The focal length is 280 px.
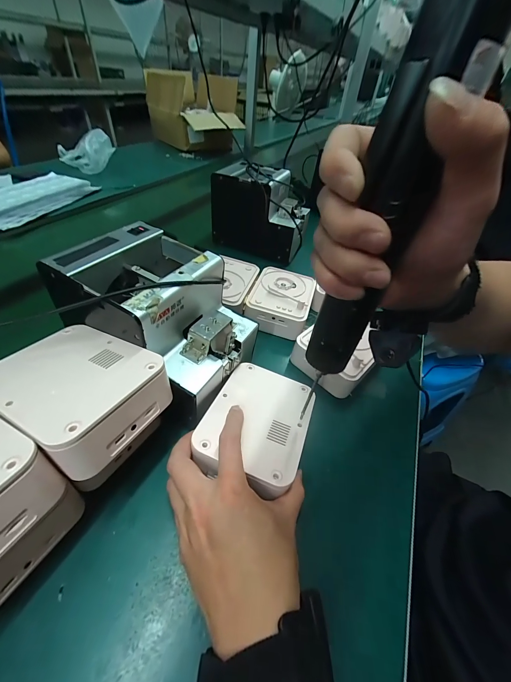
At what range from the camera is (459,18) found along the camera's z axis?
4.20 inches

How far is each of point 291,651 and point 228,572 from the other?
50 millimetres

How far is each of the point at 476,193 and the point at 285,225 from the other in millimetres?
445

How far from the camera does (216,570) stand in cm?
18.2

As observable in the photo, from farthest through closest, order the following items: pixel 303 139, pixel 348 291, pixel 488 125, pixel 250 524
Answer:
pixel 303 139
pixel 250 524
pixel 348 291
pixel 488 125

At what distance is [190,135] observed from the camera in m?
1.15

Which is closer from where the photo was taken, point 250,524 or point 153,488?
point 250,524

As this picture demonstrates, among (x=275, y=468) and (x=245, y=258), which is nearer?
(x=275, y=468)

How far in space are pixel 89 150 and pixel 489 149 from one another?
1.06m

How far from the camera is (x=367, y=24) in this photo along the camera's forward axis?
907mm

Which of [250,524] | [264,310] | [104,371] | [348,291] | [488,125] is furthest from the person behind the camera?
[264,310]

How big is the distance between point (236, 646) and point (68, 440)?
0.508 ft

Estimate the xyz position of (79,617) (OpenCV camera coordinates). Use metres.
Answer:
(-0.131, 0.207, 0.207)

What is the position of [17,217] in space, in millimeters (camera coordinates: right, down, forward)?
(-540, -280, 628)

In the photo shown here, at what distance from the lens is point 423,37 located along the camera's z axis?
0.366ft

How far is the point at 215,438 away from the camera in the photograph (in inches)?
9.99

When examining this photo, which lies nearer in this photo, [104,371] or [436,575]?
[104,371]

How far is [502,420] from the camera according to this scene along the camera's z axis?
1154 millimetres

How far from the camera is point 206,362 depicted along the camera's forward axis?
0.939 ft

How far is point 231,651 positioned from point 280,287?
0.40 m

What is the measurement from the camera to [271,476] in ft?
0.77

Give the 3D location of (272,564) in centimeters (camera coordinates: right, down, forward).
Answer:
(1.1, 14.5, 17.9)

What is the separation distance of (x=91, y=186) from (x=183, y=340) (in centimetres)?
75.3
